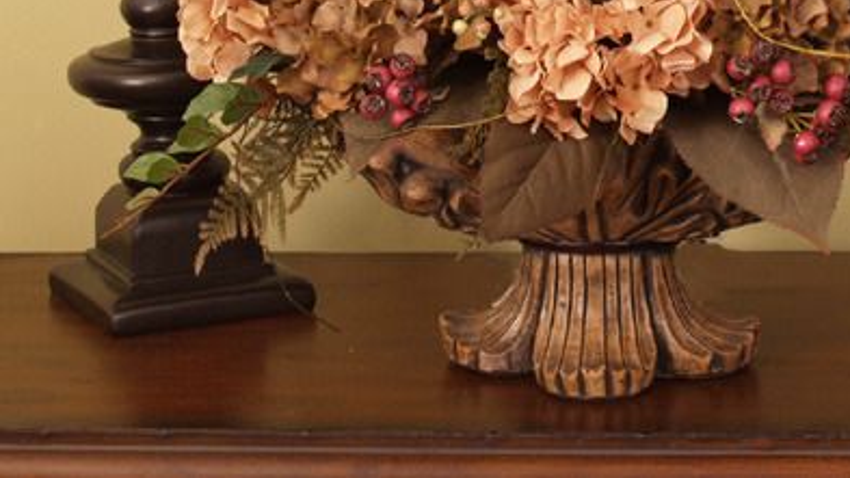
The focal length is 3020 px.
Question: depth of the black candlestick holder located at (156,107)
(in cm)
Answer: 186.2 cm.

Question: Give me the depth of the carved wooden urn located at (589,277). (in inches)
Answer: 67.9 in.

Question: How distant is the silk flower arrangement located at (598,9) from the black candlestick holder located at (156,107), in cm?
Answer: 38.1 cm.

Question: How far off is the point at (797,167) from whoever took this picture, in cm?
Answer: 162.0 cm.

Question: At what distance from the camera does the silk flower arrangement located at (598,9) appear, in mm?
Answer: 1602 mm.

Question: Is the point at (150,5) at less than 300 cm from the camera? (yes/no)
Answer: Yes.

